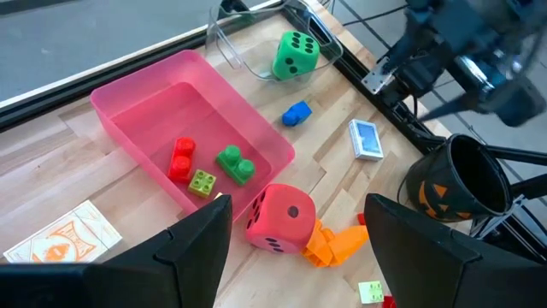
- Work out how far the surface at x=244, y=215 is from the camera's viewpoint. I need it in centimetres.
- 44.3 centimetres
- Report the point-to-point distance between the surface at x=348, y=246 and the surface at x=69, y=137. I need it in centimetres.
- 45.2 centimetres
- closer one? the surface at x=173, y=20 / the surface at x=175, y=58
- the surface at x=175, y=58
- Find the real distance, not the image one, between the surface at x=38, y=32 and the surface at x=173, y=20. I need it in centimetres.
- 67.5 centimetres
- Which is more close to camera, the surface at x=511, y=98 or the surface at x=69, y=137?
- the surface at x=511, y=98
